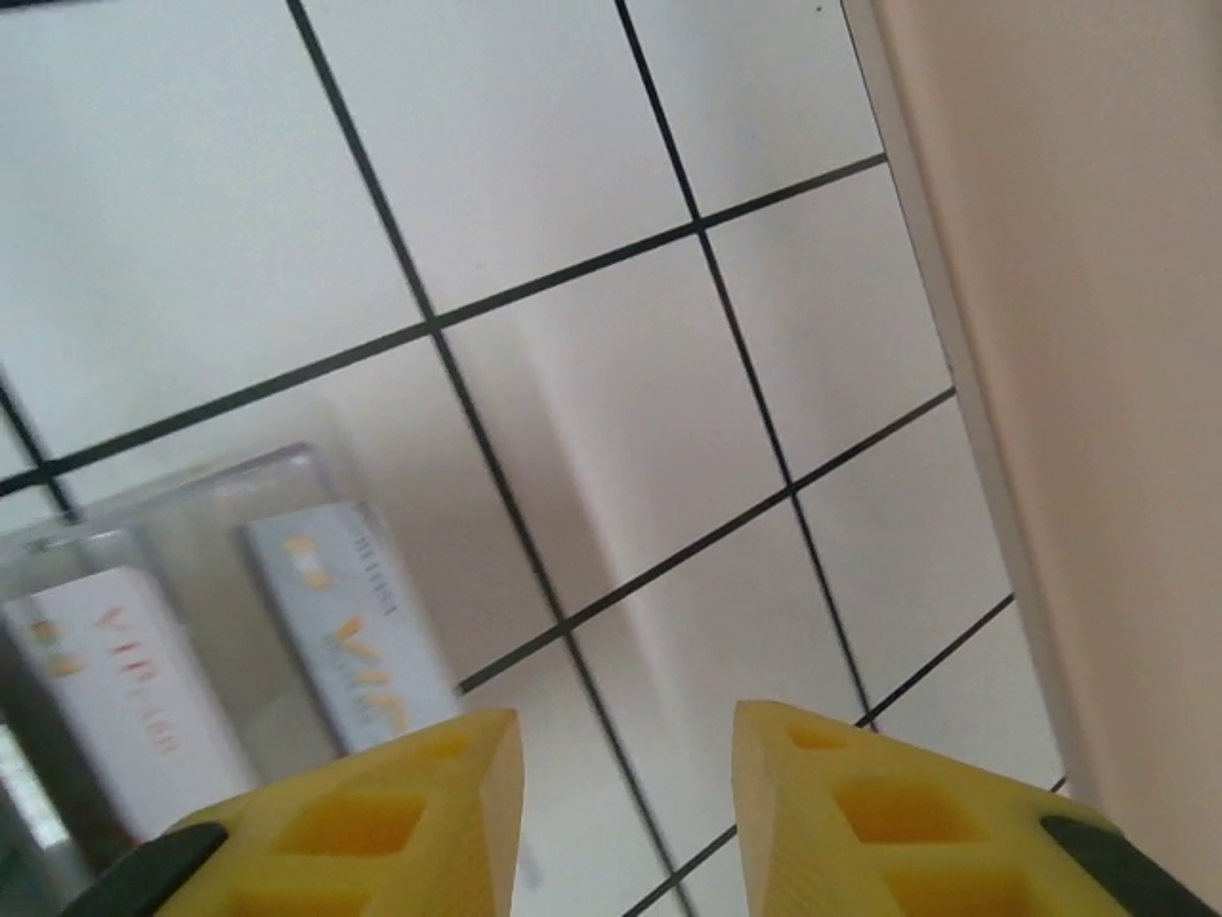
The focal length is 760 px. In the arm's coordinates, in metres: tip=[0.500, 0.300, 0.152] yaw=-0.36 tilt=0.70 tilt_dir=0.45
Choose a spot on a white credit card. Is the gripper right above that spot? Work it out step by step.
White credit card: pixel (100, 639)
Where the gripper would land: (452, 646)
Error right in the picture: about -0.061 m
Error up in the picture: about 0.006 m
Picture right, in the arm's axes = (cos(yaw), sin(yaw)) = (cos(-0.36), sin(-0.36)) = (0.936, -0.352)
Picture up, in the arm's axes = (-sin(yaw), cos(yaw)) = (0.352, 0.936)
Move = error right * picture right + error up * picture up = -0.061 * (0.936, -0.352) + 0.006 * (0.352, 0.936) = (-0.055, 0.027) m
Goal = tip + move = (0.500, 0.300) + (-0.055, 0.027) = (0.445, 0.327) m
Distance to move = sqrt((-0.055)^2 + 0.027^2) = 0.061 m
Lined up (within 0.02 m)? 0.061 >= 0.02, so no
